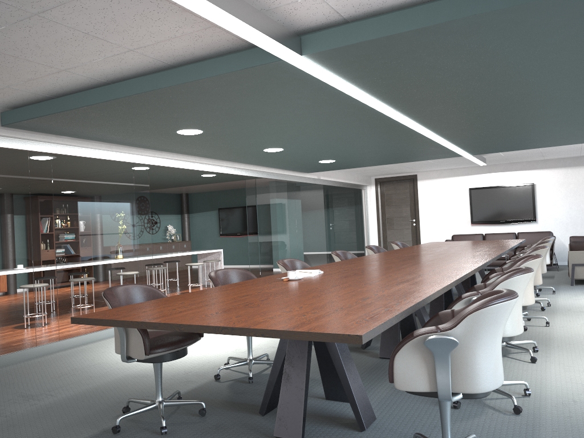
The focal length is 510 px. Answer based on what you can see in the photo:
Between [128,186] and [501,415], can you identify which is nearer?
[501,415]

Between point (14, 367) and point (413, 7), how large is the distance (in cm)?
410

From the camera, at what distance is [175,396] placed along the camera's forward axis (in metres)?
3.28

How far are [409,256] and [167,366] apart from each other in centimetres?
252

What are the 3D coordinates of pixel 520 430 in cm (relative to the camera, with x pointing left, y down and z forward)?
(-112, 104, 249)

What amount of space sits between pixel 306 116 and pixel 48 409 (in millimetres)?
2977

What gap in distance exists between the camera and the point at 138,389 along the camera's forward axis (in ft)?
11.3

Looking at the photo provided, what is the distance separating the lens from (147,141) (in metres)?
5.29

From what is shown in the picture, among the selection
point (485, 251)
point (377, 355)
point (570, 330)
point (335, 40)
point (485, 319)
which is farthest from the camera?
point (485, 251)

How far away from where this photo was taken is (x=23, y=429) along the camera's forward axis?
9.32 feet

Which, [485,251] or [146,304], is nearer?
[146,304]

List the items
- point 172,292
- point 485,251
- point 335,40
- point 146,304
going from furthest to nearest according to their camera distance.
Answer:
point 172,292, point 485,251, point 335,40, point 146,304

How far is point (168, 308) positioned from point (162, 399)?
0.81 metres

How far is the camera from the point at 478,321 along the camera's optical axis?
1852 mm

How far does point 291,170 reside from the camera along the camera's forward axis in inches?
341

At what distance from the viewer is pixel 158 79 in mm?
3422

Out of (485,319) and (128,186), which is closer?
(485,319)

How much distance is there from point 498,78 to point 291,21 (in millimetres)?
1657

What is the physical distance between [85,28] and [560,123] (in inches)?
192

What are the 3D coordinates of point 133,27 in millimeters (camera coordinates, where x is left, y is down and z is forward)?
(868, -1049, 2765)

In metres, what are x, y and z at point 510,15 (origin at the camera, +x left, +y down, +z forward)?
(-1.07, -0.99, 2.47)

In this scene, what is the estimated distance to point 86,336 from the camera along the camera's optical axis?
503cm

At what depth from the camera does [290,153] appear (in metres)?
6.71
